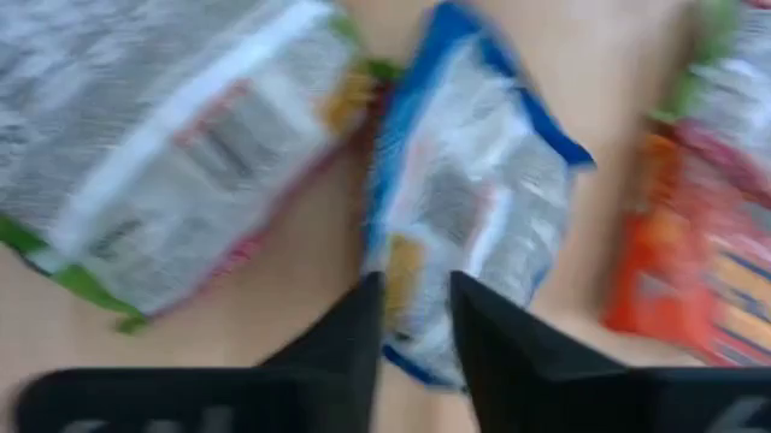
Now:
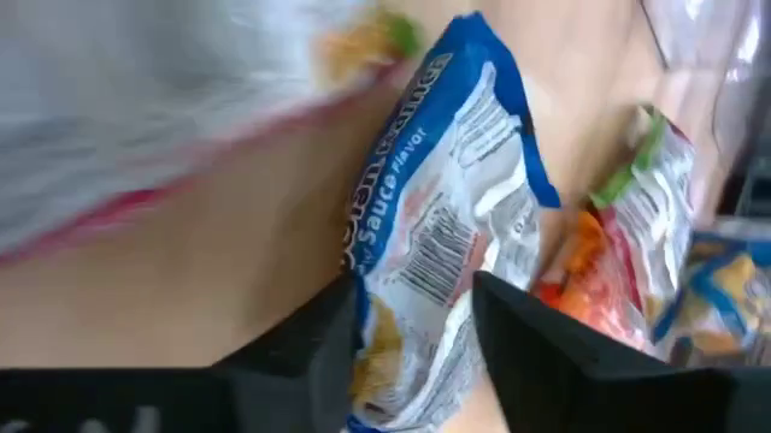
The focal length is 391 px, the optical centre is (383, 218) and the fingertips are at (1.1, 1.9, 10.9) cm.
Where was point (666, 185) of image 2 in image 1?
[753, 70]
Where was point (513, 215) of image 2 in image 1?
[525, 169]
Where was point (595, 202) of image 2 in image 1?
[661, 118]
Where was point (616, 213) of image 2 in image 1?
[690, 121]
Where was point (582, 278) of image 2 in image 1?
[667, 199]
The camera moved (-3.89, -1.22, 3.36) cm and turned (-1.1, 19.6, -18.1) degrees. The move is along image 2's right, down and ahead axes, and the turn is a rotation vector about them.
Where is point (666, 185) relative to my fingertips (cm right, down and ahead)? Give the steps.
In image 1: (753, 70)
Lens distortion: small
Without the rotation = (753, 70) rotated by (1.1, -19.6, 18.1) degrees = (579, 173)
Disparity in x = 579 - 666 = -87 px
Pixels from centre = 579 - 383 = 196 px
Depth = (focal length * move right - pixels from centre * move ahead) / disparity = (391 * (-3.89) - 196 * 3.36) / (-87) = (-1520.99 - 658.56) / (-87) = -2179.55 / (-87) = 25.1 cm
Right of the camera: about 18.4 cm
Down from the camera: about -2.1 cm
Offset = (right, down, depth) - fingertips = (18.4, -2.1, 25.1) - (1.1, 1.9, 10.9) = (17.3, -4.0, 14.2) cm
Would the fingertips close on that exact spot? no
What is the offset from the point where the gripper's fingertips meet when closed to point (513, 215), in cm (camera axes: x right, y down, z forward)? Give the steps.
In image 1: (525, 169)
Lens distortion: small
Without the rotation = (525, 169) rotated by (1.1, -19.6, 18.1) degrees = (396, 188)
Disparity in x = 396 - 513 = -117 px
Pixels from centre = 396 - 383 = 13 px
Depth = (focal length * move right - pixels from centre * move ahead) / disparity = (391 * (-3.89) - 13 * 3.36) / (-117) = (-1520.99 - 43.68) / (-117) = -1564.67 / (-117) = 13.4 cm
Right of the camera = (x - centre x) * depth / focal length = (513 - 383) * 13.4 / 391 = 4.5 cm
Down from the camera = (y - centre y) * depth / focal length = (215 - 218) * 13.4 / 391 = -0.1 cm
Offset = (right, down, depth) - fingertips = (4.5, -0.1, 13.4) - (1.1, 1.9, 10.9) = (3.4, -2.0, 2.5) cm
Would the fingertips close on that exact spot? no
